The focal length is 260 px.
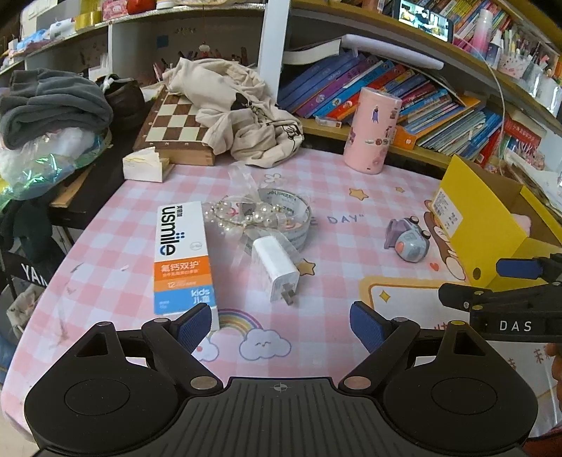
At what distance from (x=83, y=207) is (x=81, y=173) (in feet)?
0.269

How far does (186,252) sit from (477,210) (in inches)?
15.37

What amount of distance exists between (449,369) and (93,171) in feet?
1.613

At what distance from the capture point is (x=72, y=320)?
0.645 ft

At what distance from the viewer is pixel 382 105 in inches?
15.60

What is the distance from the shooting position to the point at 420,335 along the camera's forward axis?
0.084 meters

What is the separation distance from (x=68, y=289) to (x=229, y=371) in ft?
0.674

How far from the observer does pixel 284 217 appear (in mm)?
276

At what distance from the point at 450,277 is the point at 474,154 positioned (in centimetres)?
52.4

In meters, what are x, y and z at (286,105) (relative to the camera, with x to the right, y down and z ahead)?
(0.009, -0.322, 0.558)

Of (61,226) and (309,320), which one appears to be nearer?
(309,320)

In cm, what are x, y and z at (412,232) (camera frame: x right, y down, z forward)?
(16.7, -1.3, 30.8)

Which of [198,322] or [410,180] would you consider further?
[410,180]

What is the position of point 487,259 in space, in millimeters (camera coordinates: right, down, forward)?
(282, 22, 281)

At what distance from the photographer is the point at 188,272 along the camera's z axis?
21.8 cm

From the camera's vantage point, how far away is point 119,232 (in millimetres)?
293

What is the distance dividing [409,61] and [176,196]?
531 mm

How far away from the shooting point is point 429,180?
53.6 centimetres

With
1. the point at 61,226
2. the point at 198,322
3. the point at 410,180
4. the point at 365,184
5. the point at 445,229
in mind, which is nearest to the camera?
the point at 198,322

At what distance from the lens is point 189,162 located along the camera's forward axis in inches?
16.52

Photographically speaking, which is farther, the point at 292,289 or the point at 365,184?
the point at 365,184

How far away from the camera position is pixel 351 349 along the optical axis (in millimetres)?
227

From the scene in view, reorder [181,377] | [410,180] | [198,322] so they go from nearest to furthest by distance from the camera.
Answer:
[181,377], [198,322], [410,180]
